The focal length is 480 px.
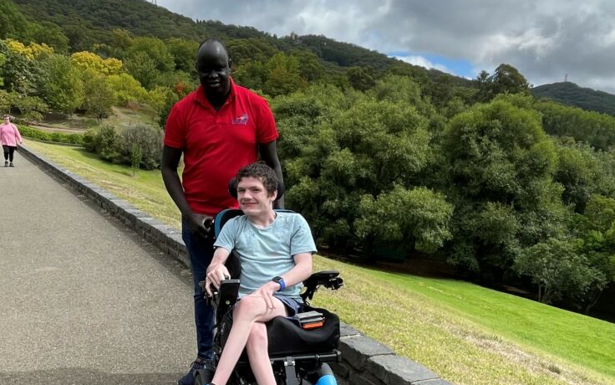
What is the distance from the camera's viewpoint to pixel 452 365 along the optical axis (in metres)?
4.30

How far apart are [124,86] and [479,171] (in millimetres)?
59197

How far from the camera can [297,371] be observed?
262 cm

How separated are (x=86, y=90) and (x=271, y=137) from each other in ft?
224

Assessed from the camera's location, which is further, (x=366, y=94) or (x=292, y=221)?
(x=366, y=94)

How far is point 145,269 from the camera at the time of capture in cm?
647

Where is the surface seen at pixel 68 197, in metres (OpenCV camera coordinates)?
(-6.00, 0.13, 11.58)

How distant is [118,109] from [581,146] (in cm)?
6182

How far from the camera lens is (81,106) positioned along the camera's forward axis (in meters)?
65.3

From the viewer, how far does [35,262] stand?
253 inches

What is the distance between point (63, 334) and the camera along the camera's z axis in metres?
4.28

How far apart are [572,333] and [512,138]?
1648cm

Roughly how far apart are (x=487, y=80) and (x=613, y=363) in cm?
5960

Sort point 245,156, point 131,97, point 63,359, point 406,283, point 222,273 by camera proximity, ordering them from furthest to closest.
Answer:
point 131,97
point 406,283
point 63,359
point 245,156
point 222,273

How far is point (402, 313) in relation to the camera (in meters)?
6.52

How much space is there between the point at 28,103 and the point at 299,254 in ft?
219

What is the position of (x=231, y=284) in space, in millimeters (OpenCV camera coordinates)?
(-409, 488, 2531)

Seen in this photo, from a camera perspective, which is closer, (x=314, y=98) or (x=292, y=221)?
(x=292, y=221)

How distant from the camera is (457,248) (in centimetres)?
2809

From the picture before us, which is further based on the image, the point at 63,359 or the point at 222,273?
the point at 63,359

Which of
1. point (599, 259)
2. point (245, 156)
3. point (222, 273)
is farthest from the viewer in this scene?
point (599, 259)

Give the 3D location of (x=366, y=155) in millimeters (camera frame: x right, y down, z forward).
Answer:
(3441, -2230, 29304)

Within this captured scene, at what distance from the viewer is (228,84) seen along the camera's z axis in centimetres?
301
